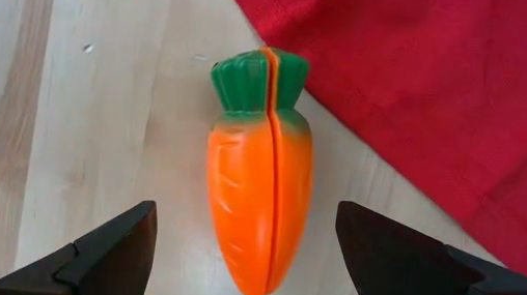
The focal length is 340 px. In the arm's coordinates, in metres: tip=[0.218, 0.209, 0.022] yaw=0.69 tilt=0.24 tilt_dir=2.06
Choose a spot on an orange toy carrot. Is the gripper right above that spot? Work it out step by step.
Orange toy carrot: pixel (260, 142)
Spot straight below the gripper: (253, 218)
Gap right in the picture ≈ 0.003 m
Gap up in the picture ≈ 0.025 m
Picture right, in the arm's axes = (cos(yaw), sin(yaw)) = (cos(0.69), sin(0.69)) = (0.771, 0.637)
Picture up, in the arm's axes = (-sin(yaw), cos(yaw)) = (-0.637, 0.771)
Move = gap right × picture right + gap up × picture up = 0.003 × (0.771, 0.637) + 0.025 × (-0.637, 0.771) = (-0.014, 0.021) m
New position = tip + move = (0.218, 0.209) + (-0.014, 0.021) = (0.204, 0.230) m
Length of the move = √((-0.014)² + 0.021²) = 0.025 m
Lined up (within 0.02 m)? 0.025 ≥ 0.02, so no
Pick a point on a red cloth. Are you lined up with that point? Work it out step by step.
Red cloth: pixel (424, 43)
Spot straight below the gripper: (253, 218)
Gap right in the picture ≈ 0.076 m
Gap up in the picture ≈ 0.063 m
Picture right, in the arm's axes = (cos(yaw), sin(yaw)) = (cos(0.69), sin(0.69)) = (0.771, 0.637)
Picture up, in the arm's axes = (-sin(yaw), cos(yaw)) = (-0.637, 0.771)
Move = gap right × picture right + gap up × picture up = 0.076 × (0.771, 0.637) + 0.063 × (-0.637, 0.771) = (0.018, 0.097) m
New position = tip + move = (0.218, 0.209) + (0.018, 0.097) = (0.236, 0.306) m
Length of the move = √(0.018² + 0.097²) = 0.099 m
Lined up (within 0.02 m)? 0.099 ≥ 0.02, so no
